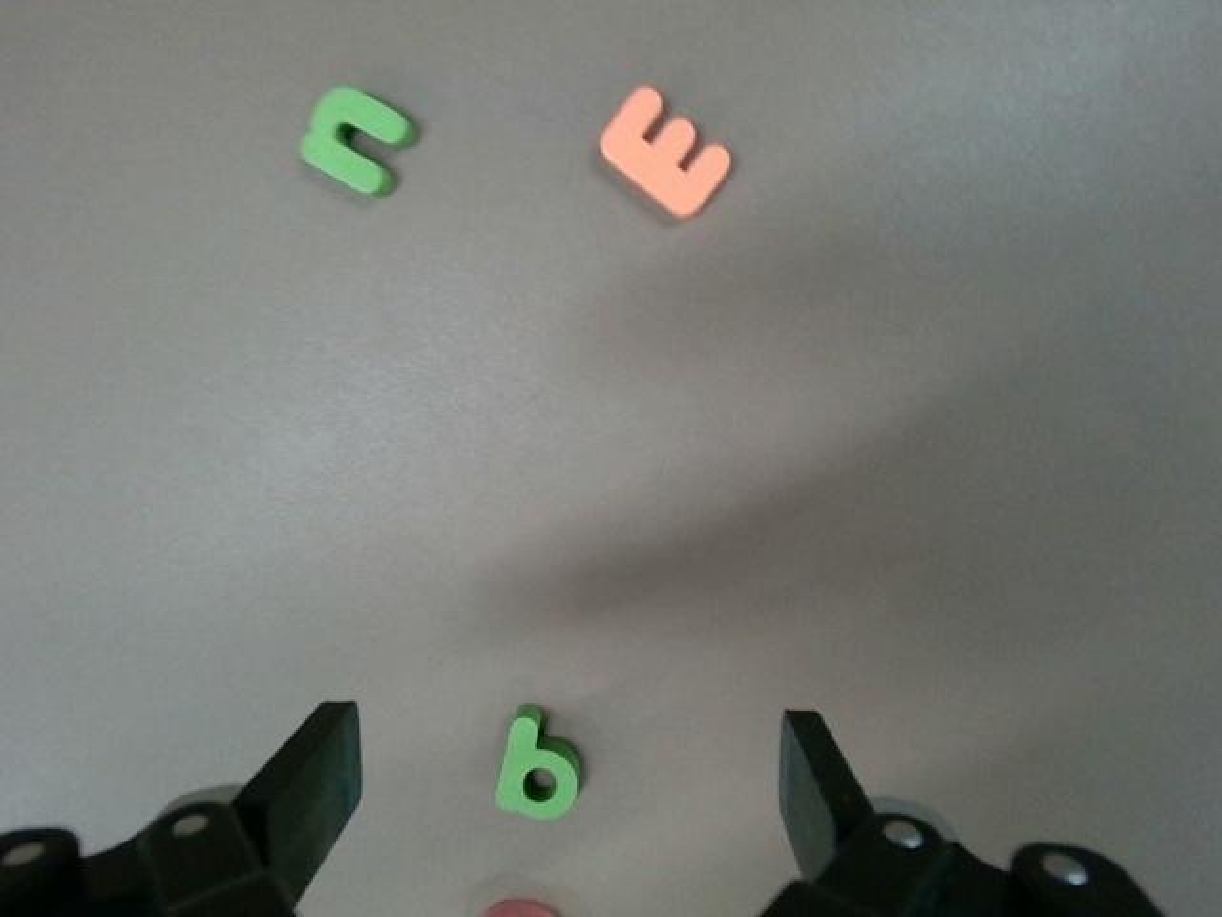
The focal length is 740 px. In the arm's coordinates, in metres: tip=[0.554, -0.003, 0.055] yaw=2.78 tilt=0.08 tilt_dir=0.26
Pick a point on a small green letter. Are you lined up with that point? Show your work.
Small green letter: pixel (531, 753)
Going straight down, the gripper lands at: (597, 642)
Offset right in the image: about -0.020 m
Offset up in the image: about -0.033 m
Image right, in the arm's axes = (cos(yaw), sin(yaw)) = (cos(2.78), sin(2.78)) = (-0.935, 0.354)
Image up, in the arm's axes = (-sin(yaw), cos(yaw)) = (-0.354, -0.935)
Move = offset right * image right + offset up * image up = -0.020 * (-0.935, 0.354) + (-0.033) * (-0.354, -0.935) = (0.030, 0.024) m
Target = tip + move = (0.554, -0.003) + (0.030, 0.024) = (0.584, 0.021) m
Distance to move = sqrt(0.030^2 + 0.024^2) = 0.038 m
Lined up (within 0.02 m)? 0.038 >= 0.02, so no
